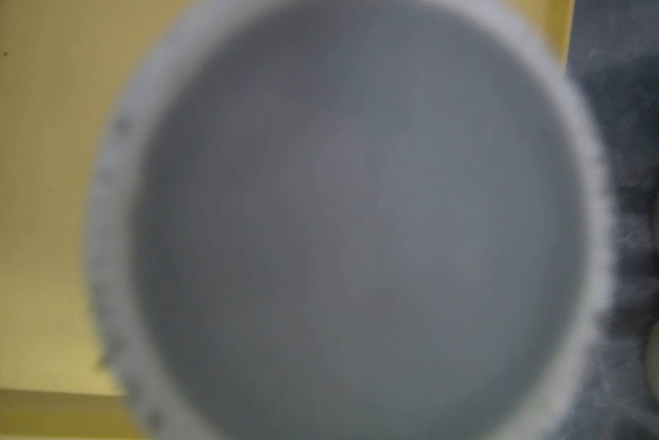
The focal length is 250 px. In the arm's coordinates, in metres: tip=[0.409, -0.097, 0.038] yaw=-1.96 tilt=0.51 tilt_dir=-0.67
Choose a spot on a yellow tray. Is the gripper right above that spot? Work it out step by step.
Yellow tray: pixel (57, 53)
Going straight down, the gripper lands at: (312, 335)
Gap right in the image ~ -0.112 m
Gap up in the image ~ 0.122 m
Image right, in the arm's axes = (cos(yaw), sin(yaw)) = (cos(-1.96), sin(-1.96)) = (-0.379, -0.925)
Image up, in the arm's axes = (-sin(yaw), cos(yaw)) = (0.925, -0.379)
Move = gap right * image right + gap up * image up = -0.112 * (-0.379, -0.925) + 0.122 * (0.925, -0.379) = (0.155, 0.057) m
Target = tip + move = (0.409, -0.097) + (0.155, 0.057) = (0.564, -0.040) m
Length of the move = sqrt(0.155**2 + 0.057**2) = 0.165 m
Lined up (within 0.02 m)? 0.165 >= 0.02, so no
